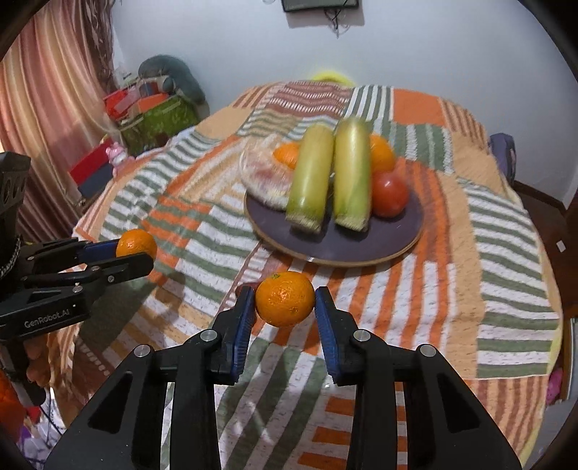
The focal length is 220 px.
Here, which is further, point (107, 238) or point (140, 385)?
point (107, 238)

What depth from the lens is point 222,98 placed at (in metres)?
1.297

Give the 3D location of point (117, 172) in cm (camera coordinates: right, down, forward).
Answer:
(-72.9, -29.9, 76.0)

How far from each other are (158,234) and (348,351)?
0.256 m

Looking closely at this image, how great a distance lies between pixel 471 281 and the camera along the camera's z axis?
0.145 meters

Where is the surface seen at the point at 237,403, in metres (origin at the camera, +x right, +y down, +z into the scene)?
(-0.031, 0.114, 0.123)

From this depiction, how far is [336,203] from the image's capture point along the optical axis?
0.645 feet

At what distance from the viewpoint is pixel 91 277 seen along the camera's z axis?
9.7 centimetres

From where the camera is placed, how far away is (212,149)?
36.1 centimetres

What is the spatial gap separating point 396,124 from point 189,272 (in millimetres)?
413

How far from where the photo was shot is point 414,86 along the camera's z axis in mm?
844

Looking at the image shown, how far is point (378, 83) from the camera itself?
923mm

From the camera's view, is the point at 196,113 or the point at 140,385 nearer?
the point at 140,385

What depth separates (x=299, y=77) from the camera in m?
1.052

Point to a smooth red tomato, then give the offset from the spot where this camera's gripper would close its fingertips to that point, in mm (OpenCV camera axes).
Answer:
[389, 193], offset (101, -80, 64)

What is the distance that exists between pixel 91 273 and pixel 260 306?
10.7cm

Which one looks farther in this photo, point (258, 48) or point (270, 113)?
point (258, 48)

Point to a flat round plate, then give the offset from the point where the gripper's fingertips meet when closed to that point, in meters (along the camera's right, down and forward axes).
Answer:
(361, 242), offset (0.072, -0.034, 0.068)

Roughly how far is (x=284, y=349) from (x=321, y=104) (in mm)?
478
